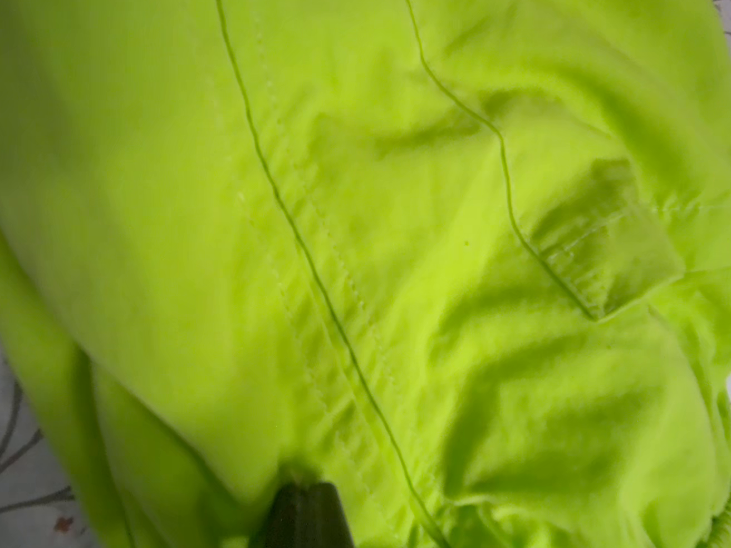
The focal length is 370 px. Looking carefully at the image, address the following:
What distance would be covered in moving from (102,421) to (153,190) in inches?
2.10

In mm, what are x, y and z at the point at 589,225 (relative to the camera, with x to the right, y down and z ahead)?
(67, -14, 130)

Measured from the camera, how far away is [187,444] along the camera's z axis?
0.084 meters

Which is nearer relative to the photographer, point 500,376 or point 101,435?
point 101,435

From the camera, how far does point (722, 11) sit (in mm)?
248

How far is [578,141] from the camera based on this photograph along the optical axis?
0.443 ft

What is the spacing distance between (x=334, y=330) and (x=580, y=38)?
0.402 feet

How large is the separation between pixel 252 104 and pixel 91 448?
0.087 meters

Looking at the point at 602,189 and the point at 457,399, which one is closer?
the point at 457,399

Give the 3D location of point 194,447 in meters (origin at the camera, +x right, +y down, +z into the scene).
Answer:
(-0.041, 0.039, 0.083)

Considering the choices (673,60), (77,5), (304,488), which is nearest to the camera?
(77,5)

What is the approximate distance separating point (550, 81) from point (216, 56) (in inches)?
4.21

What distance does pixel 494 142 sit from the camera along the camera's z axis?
117 millimetres

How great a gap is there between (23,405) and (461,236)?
11.9 cm

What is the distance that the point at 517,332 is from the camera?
0.117 meters

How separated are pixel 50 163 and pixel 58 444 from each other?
61mm

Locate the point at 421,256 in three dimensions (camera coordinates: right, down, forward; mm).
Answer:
(14, -4, 106)

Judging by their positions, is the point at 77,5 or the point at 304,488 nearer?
the point at 77,5

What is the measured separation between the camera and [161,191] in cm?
7.6

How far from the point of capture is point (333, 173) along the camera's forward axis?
96mm

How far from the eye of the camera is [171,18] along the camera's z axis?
7.5 centimetres

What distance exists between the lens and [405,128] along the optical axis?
0.351 feet

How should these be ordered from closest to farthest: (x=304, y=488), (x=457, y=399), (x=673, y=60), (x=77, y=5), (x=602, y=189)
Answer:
(x=77, y=5) < (x=304, y=488) < (x=457, y=399) < (x=602, y=189) < (x=673, y=60)
